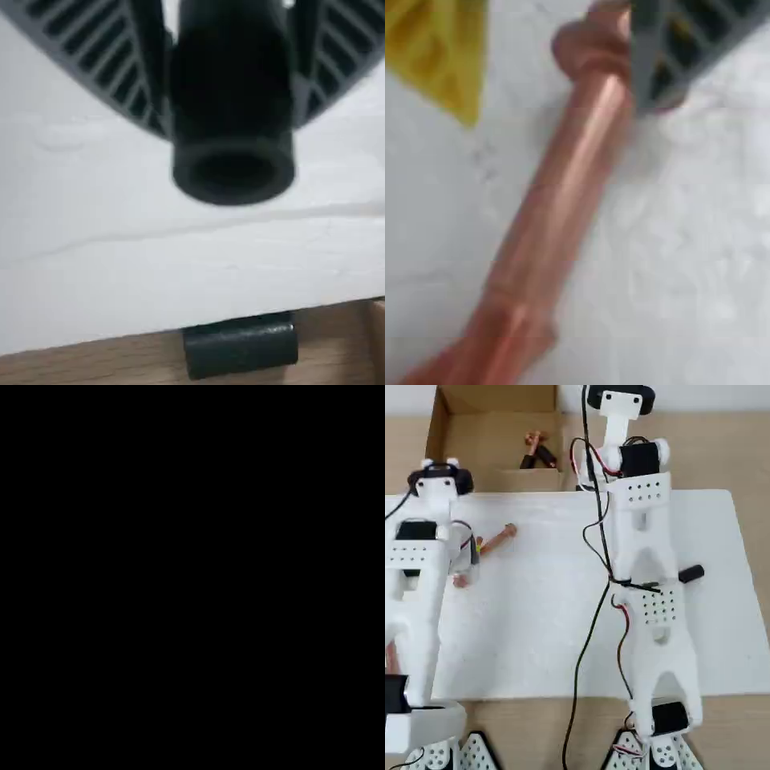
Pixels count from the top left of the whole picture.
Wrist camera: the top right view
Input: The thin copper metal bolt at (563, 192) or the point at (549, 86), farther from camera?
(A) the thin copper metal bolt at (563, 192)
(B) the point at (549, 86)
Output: B
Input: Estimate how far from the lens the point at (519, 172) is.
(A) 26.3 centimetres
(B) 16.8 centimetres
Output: B
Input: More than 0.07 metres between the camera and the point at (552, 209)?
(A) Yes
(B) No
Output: A
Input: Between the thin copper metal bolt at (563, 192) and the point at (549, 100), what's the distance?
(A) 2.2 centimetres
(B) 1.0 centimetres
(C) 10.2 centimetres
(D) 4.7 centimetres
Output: D
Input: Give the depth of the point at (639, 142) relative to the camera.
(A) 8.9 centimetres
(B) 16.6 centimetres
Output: B
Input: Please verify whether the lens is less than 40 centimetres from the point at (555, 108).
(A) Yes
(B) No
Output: A
